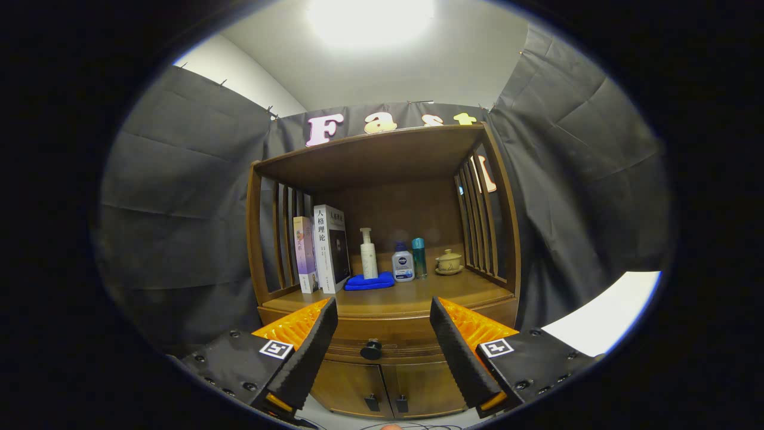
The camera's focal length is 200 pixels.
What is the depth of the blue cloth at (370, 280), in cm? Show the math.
Real size ~ 12.7 cm
Edges: (345, 283), (393, 278)
Size in pixels = sqrt((393 - 345)**2 + (283 - 278)**2) = 48 px
Depth = focal length * real size / size in pixels = 200 * 12.7 / 48 = 52.9 cm
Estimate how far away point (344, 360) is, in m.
0.287
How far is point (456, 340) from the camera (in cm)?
8.1
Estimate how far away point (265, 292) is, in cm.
36.7
